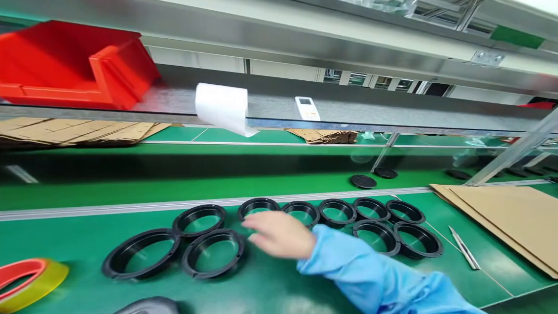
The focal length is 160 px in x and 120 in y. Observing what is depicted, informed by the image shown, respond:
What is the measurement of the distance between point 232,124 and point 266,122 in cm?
7.9

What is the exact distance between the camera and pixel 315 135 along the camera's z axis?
1239 mm

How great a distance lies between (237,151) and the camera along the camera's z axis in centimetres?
120.2

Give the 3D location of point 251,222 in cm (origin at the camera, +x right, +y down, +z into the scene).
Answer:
(-5.2, 17.4, 31.7)

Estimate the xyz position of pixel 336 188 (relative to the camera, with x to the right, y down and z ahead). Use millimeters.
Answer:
(536, 394, 1385)

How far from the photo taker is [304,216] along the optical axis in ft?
1.638

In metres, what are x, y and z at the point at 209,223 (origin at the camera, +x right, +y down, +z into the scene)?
(-0.203, 0.265, 0.492)

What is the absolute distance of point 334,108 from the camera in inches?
19.55

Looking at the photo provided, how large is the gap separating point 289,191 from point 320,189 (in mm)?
279

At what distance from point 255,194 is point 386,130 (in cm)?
120.6

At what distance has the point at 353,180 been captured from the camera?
67.5 cm

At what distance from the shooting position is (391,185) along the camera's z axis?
0.674 metres

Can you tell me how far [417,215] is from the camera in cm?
46.3

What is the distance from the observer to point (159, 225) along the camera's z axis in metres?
0.800

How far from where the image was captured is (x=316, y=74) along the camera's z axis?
211.3cm
